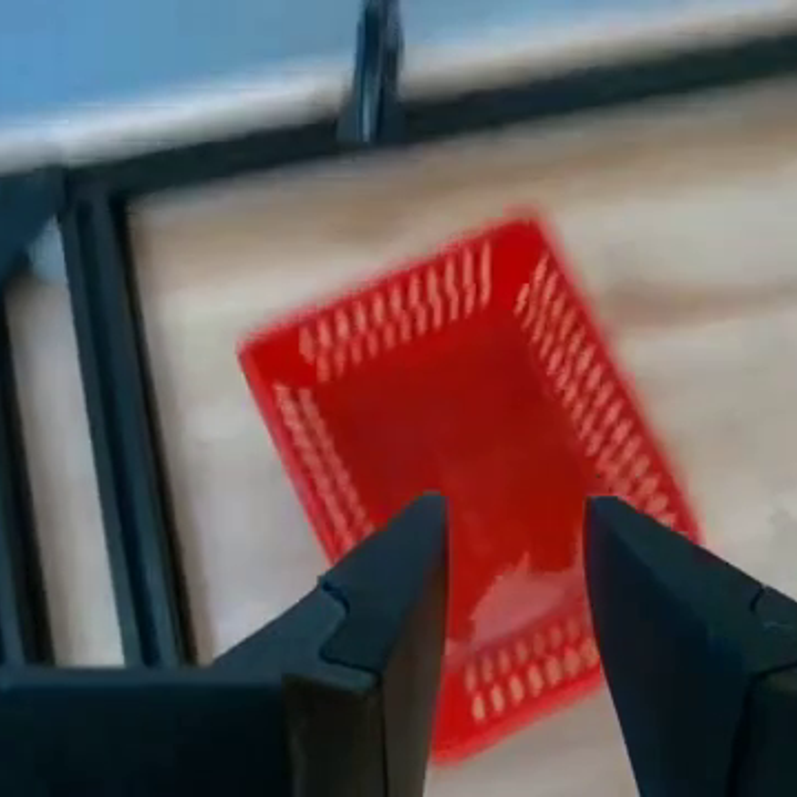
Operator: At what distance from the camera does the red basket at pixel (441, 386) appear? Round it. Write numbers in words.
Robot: Twenty-nine centimetres
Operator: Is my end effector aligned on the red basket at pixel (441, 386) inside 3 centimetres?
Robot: No
